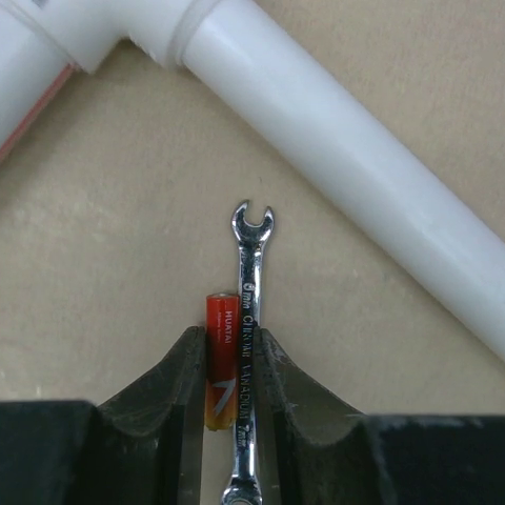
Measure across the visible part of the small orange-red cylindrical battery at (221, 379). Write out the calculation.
Physical span ≈ 4.3 cm
Edges: (221, 428), (223, 294)
Span in the image = √((223 - 221)² + (428 - 294)²) = 134 px
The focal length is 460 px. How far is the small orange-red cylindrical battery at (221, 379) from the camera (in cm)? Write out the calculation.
Depth = focal length × physical span / span in the image = 460 × 4.3 / 134 = 14.8 cm
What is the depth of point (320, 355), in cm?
15.5
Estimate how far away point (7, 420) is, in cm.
3.3
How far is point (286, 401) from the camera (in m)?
0.08
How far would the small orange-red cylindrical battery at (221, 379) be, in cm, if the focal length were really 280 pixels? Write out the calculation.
Depth = focal length × physical span / span in the image = 280 × 4.3 / 134 = 9.0 cm
